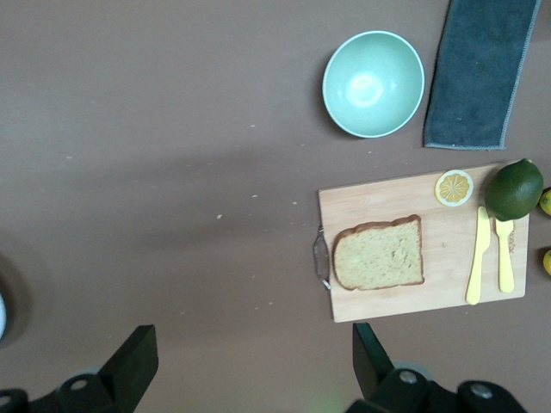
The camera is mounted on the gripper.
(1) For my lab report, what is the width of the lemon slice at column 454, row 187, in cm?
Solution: 5.9 centimeters
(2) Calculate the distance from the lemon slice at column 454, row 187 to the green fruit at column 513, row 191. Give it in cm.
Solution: 7.8 centimeters
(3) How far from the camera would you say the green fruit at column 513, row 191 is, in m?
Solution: 0.458 meters
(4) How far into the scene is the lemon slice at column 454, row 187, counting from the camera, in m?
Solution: 0.513 meters
